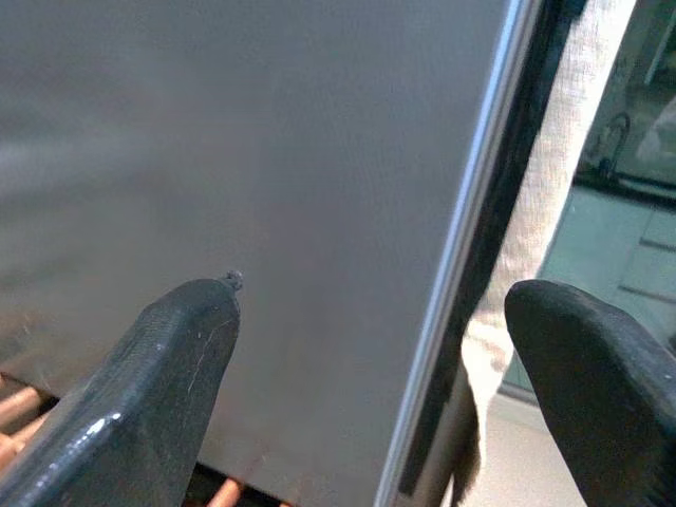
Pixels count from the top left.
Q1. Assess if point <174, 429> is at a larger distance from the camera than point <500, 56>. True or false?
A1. False

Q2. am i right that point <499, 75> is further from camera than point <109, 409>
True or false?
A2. True

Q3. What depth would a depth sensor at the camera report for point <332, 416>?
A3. 10.2 inches

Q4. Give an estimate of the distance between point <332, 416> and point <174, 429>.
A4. 8.2 inches

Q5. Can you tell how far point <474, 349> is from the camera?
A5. 8.6 inches

